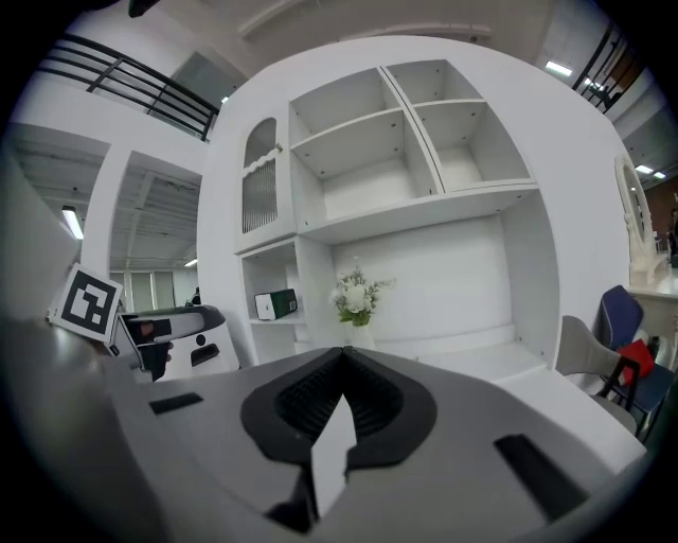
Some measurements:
Q: Relative to the camera, is the spot at pixel (418, 147) nearer than the pack located at (274, 304)?
A: yes
Q: distance the pack located at (274, 304) and the spot at pixel (458, 159)
Answer in cm.
A: Approximately 87.4 cm.
Q: Which is at less depth: the spot at pixel (212, 157) or the spot at pixel (458, 159)?
A: That's the spot at pixel (458, 159).
Q: At what distance from the camera does the spot at pixel (425, 286) appear (cm)?
A: The camera is 54.7 cm from the spot at pixel (425, 286).
Q: distance from camera to the spot at pixel (219, 147) (cm)?
A: Estimated at 106.8 cm.
Q: Tell me how far into the scene the spot at pixel (467, 252) sits, measured from the camera. Answer in cm.
A: About 49.5 cm.
